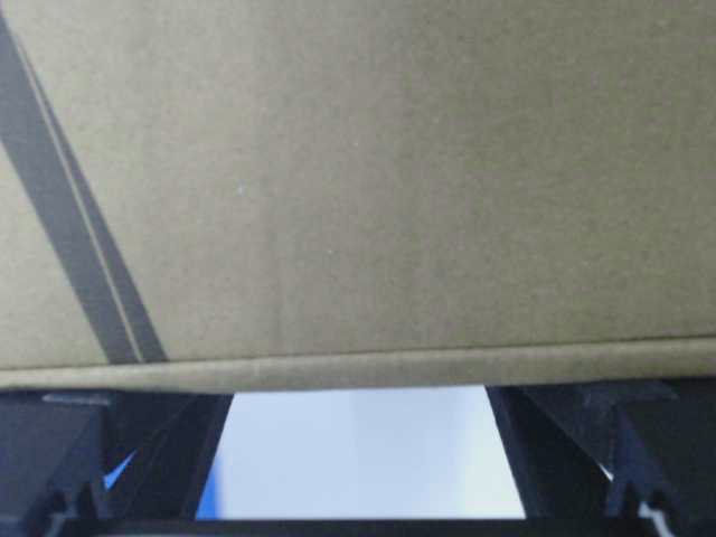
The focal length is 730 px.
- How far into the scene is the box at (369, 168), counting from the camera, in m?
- About 0.086 metres.
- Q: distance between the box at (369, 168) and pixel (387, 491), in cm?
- About 29.9 centimetres.
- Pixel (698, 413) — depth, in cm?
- About 8.6 centimetres.
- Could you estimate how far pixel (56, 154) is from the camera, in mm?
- About 86 millimetres.
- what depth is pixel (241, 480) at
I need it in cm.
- About 35.7 centimetres.
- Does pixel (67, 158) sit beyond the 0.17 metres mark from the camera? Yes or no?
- No.
